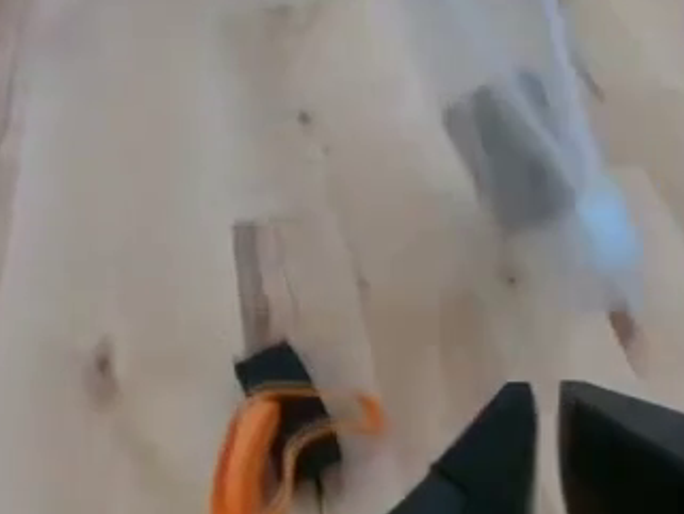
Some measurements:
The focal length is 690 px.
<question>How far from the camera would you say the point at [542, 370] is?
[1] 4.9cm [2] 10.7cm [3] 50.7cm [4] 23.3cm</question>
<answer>4</answer>
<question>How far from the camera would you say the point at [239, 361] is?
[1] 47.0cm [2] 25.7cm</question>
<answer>2</answer>
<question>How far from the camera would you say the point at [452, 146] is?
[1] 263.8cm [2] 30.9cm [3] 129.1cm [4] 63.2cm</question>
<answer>2</answer>
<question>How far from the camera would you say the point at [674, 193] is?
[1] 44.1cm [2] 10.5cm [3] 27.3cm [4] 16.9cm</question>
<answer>3</answer>
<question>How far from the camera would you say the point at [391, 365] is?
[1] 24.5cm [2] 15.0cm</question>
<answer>1</answer>
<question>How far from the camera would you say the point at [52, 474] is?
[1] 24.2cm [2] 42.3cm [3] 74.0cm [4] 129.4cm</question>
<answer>1</answer>
